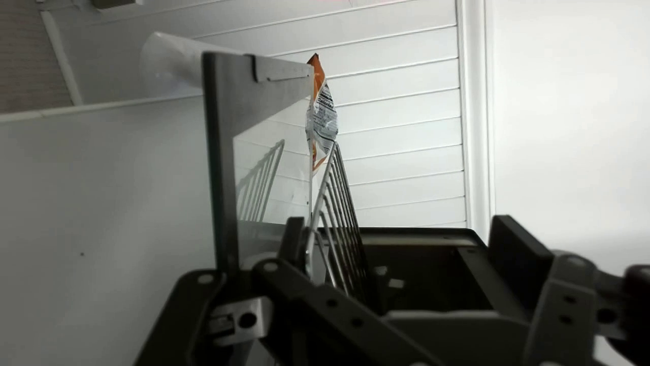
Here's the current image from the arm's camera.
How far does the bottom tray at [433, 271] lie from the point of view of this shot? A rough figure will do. Roughly 15 in from the viewpoint.
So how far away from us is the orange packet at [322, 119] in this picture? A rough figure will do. I'd say 19 in.
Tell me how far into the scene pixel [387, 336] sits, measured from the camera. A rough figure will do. I'd estimate 3 in.
